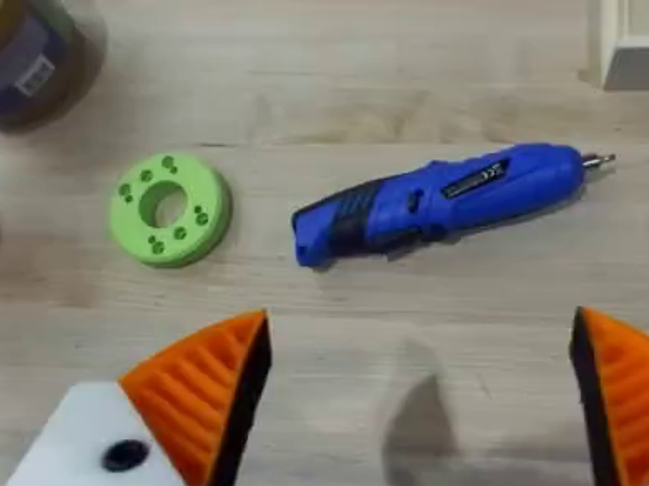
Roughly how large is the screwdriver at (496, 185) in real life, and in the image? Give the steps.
True span ~ 23.1 cm
Edge pixels: (293, 242), (609, 155)
Apparent span = sqrt((609 - 293)**2 + (242 - 155)**2) = 328 px
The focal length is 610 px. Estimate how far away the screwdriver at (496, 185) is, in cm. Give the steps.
Distance = focal length * true span / apparent span = 610 * 23.1 / 328 = 43.0 cm
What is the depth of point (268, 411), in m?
0.425
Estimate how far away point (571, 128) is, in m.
0.447
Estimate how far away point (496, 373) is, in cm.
41.1
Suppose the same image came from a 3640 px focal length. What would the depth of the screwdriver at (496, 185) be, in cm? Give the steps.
Distance = focal length * true span / apparent span = 3640 * 23.1 / 328 = 256.4 cm
